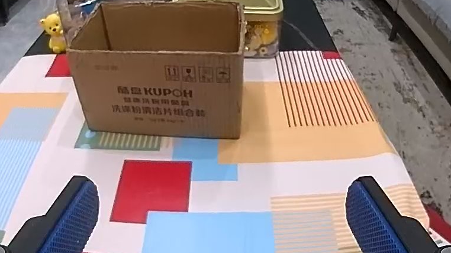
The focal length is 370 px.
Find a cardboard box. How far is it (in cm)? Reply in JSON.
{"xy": [156, 66], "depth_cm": 45.8}
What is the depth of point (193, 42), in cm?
59.8
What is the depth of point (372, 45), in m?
1.513
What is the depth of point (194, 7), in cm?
56.4
